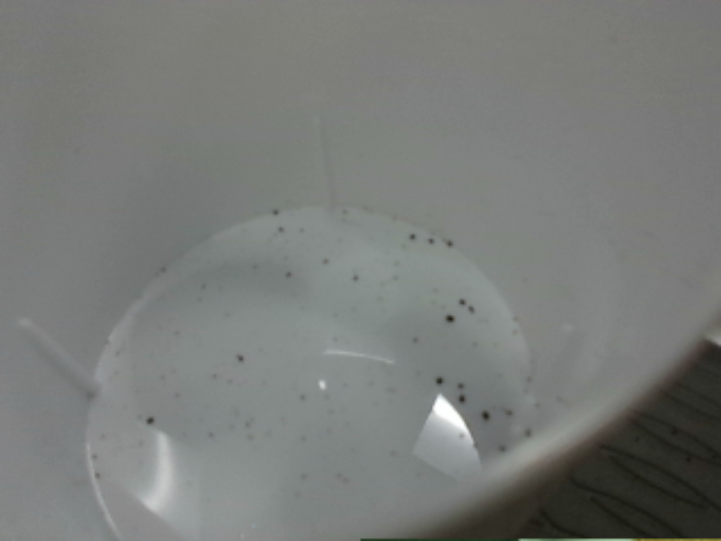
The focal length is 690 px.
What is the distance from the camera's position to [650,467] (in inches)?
5.68

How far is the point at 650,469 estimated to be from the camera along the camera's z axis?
0.473 feet

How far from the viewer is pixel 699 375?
0.504 feet

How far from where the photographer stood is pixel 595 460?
0.476 feet

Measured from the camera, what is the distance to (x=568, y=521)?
139 mm
